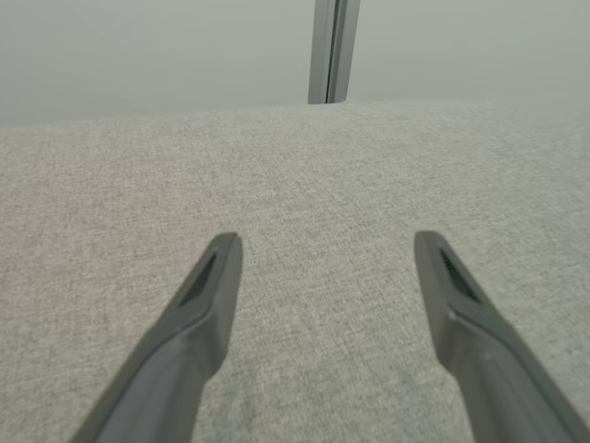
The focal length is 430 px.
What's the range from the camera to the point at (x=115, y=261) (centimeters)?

Looks like 16.9 cm.

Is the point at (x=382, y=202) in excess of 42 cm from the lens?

No.

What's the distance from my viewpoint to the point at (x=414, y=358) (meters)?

Looks like 0.135 m.

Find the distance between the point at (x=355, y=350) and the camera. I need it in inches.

Roughly 5.4 in.

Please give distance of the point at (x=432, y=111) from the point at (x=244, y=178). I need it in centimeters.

Close to 18.2 cm.

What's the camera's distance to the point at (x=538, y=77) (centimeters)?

About 73.5 cm.

